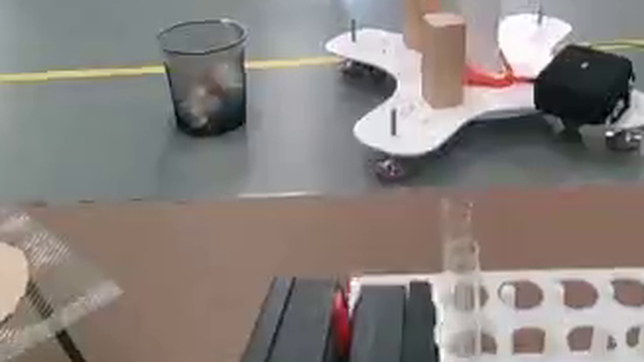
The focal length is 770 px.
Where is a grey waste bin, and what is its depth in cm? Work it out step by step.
Location: (203, 52)
Opposite edges: (201, 22), (201, 134)
Size in the image = 134 − 22 = 112 px
Real size ≈ 34.0 cm
Depth = focal length × real size / size in the image = 770 × 34.0 / 112 = 233.8 cm
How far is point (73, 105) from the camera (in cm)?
241.9
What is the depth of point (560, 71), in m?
2.060
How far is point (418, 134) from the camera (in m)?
1.994
